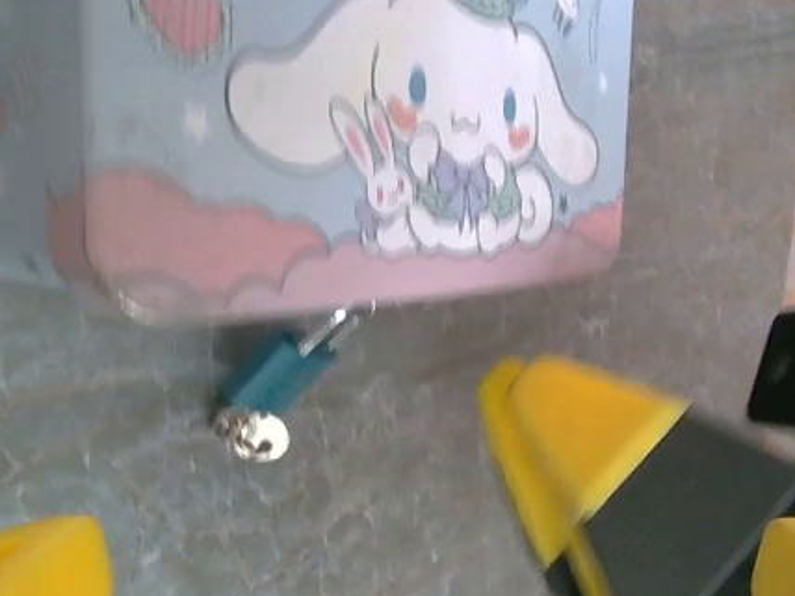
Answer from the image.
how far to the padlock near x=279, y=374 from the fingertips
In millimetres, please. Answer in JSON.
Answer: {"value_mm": 112}
